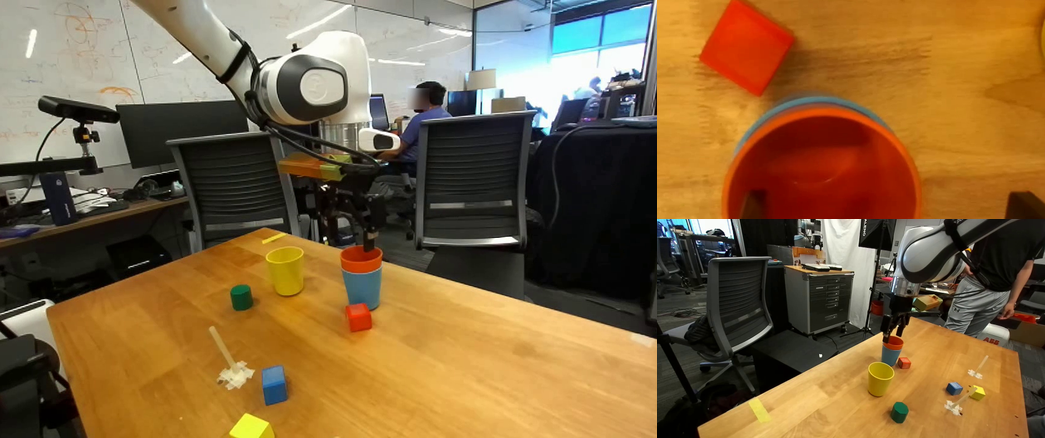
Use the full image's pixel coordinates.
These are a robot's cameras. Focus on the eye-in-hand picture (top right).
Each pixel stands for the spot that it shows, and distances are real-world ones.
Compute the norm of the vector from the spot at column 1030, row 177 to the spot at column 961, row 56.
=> 9.3 centimetres
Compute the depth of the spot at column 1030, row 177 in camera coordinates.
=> 30.0 centimetres
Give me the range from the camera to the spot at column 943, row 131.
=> 28.5 centimetres
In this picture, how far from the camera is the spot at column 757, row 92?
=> 23.6 centimetres
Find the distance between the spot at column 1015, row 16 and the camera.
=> 27.5 centimetres
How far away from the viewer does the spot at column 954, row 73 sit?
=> 27.7 centimetres
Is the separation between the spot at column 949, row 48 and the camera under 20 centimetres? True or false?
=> false
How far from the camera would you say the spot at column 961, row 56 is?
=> 27.6 centimetres
